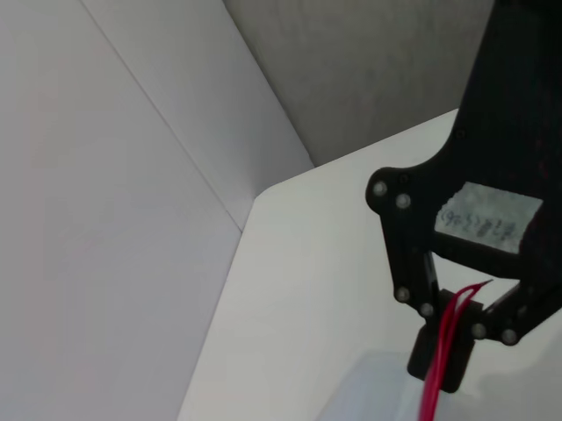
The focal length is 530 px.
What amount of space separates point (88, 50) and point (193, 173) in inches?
3.97

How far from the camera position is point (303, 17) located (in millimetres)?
447

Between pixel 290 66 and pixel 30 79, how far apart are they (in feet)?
0.90

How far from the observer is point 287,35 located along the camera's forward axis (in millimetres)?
461

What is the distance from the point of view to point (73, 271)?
0.802ft

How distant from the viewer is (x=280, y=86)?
1.625 ft

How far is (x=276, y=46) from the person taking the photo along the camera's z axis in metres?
0.47

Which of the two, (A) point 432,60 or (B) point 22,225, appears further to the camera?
(A) point 432,60

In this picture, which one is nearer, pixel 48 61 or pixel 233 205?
pixel 48 61

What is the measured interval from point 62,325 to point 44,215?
0.161ft

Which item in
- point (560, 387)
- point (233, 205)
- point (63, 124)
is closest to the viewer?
point (560, 387)

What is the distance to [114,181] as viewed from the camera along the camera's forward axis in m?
0.28

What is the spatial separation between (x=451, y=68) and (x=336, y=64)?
95 mm

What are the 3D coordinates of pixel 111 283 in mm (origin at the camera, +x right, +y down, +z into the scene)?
(-80, 35, 264)

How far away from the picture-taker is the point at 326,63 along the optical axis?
18.42 inches

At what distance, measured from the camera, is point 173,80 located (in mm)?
357

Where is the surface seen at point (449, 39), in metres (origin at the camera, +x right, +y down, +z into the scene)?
(0.138, -0.138, 0.427)

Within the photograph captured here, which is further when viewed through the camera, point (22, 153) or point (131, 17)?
point (131, 17)

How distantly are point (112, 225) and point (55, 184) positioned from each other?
37 millimetres

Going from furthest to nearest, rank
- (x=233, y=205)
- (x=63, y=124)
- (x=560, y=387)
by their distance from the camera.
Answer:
(x=233, y=205)
(x=63, y=124)
(x=560, y=387)

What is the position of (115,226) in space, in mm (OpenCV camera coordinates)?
(-81, 7, 273)

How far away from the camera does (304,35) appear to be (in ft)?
1.50

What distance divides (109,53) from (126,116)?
36 mm
